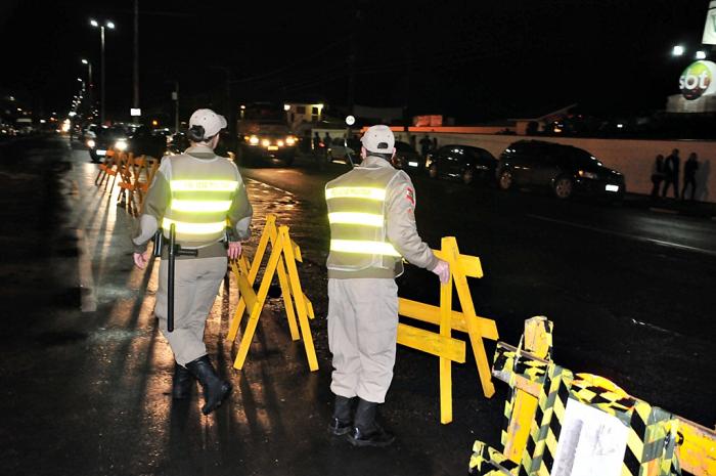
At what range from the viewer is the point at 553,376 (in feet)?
8.59

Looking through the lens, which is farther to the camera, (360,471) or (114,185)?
(114,185)

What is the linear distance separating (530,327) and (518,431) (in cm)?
49

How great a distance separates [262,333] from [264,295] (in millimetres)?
912

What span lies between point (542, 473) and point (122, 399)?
9.72 ft

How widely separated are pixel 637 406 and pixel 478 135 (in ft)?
111

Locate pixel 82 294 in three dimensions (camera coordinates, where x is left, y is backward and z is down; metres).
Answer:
(3.04, -7.12, 0.62)

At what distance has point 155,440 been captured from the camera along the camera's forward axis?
3871 mm

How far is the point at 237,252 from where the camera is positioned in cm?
457

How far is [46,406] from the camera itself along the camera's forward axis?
14.1ft

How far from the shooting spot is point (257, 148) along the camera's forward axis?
30.2 metres

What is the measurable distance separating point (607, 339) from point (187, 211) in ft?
14.0

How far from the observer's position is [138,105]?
32.8 m

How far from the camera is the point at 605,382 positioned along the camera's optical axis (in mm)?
2588

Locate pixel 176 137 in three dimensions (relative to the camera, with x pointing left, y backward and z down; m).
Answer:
(9.49, -33.78, -5.24)

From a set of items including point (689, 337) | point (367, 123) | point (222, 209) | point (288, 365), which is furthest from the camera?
point (367, 123)

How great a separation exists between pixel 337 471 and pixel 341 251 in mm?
1258

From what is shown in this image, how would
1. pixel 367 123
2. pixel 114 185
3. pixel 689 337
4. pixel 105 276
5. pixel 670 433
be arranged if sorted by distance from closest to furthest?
1. pixel 670 433
2. pixel 689 337
3. pixel 105 276
4. pixel 114 185
5. pixel 367 123

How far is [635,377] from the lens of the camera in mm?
5324

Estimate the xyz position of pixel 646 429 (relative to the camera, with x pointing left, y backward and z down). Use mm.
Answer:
(-1017, -2275, 673)

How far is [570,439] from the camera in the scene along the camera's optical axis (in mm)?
2535

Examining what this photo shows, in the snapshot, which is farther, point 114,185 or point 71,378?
point 114,185

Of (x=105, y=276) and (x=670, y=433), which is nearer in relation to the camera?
(x=670, y=433)
